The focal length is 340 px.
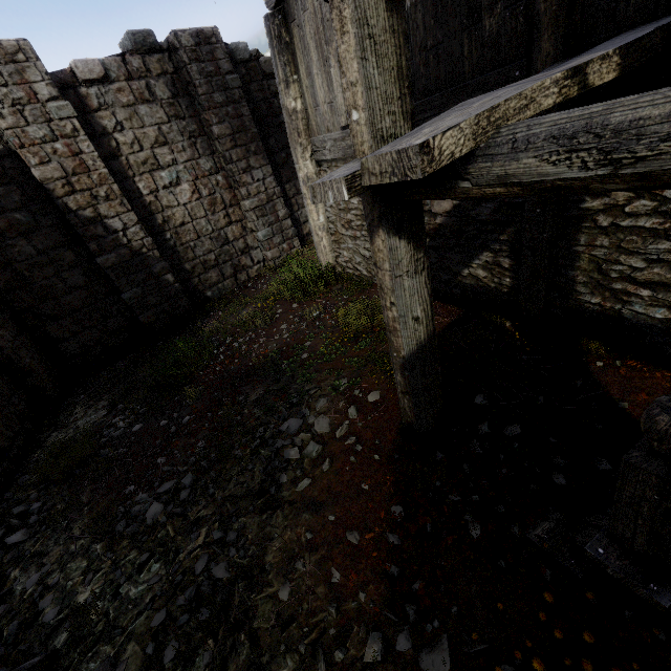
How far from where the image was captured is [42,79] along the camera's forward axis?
264 inches

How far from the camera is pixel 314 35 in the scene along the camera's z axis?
17.6ft

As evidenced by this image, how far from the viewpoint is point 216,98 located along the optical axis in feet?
29.4

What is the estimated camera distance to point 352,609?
2.42m

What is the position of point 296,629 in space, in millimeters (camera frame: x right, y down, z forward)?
(-286, 2142, 2443)

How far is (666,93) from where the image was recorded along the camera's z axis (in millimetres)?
1047

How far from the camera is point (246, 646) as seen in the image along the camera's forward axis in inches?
96.7

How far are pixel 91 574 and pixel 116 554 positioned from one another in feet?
0.78

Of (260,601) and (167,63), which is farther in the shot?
(167,63)

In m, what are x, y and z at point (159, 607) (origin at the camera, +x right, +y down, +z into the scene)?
(-1.52, 2.35, 2.89)

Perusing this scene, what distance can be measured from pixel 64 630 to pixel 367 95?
4.86m

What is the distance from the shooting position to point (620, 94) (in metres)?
2.71

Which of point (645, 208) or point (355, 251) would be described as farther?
point (355, 251)

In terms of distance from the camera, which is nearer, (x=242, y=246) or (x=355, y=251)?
(x=355, y=251)

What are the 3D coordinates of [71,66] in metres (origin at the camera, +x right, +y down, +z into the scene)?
(-5.69, -5.81, 7.25)

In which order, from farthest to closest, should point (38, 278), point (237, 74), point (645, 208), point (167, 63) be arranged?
point (237, 74), point (167, 63), point (38, 278), point (645, 208)

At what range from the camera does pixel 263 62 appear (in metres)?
9.98

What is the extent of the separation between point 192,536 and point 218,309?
687 cm

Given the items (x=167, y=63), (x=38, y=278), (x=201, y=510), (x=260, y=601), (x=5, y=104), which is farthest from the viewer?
(x=167, y=63)

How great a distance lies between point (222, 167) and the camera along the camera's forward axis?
980 centimetres

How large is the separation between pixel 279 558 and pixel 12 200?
8918mm

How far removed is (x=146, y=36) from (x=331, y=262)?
6.93 meters

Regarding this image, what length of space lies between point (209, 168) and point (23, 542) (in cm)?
911
